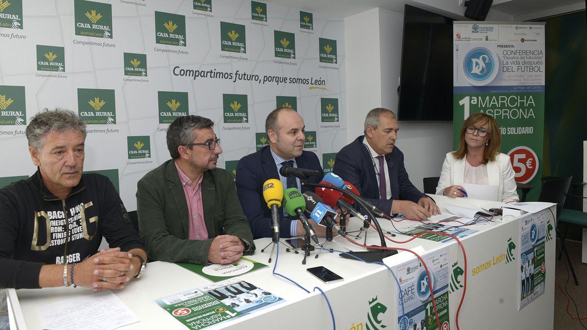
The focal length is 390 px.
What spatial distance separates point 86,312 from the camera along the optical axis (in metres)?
1.11

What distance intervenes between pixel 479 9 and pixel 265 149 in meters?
3.61

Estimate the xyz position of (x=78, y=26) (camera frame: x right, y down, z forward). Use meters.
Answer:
(-1.57, -1.01, 2.85)

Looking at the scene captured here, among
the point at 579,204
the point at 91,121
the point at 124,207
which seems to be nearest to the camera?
the point at 124,207

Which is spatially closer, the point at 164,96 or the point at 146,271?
the point at 146,271

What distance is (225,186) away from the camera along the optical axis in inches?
82.0

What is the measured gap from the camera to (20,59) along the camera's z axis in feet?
8.69

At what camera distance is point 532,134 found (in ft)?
15.0

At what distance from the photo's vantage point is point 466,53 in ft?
14.6

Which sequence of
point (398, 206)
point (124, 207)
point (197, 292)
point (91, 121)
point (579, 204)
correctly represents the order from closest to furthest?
point (197, 292)
point (124, 207)
point (398, 206)
point (91, 121)
point (579, 204)

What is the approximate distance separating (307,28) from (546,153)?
11.7ft

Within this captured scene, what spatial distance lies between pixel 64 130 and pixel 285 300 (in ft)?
3.46

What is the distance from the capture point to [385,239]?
1.76m

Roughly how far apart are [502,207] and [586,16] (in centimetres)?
349

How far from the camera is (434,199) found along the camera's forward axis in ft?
8.82

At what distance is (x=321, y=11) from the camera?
4.37m

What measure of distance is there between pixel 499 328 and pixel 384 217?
0.80 metres

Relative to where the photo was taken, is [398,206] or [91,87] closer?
[398,206]

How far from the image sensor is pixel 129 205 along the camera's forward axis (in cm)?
315

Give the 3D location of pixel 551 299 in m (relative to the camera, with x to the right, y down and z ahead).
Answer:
(1.63, 0.85, 2.45)

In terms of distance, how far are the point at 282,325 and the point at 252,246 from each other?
562mm

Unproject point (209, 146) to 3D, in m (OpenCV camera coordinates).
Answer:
(-0.43, -0.09, 1.98)

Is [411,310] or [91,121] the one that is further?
[91,121]
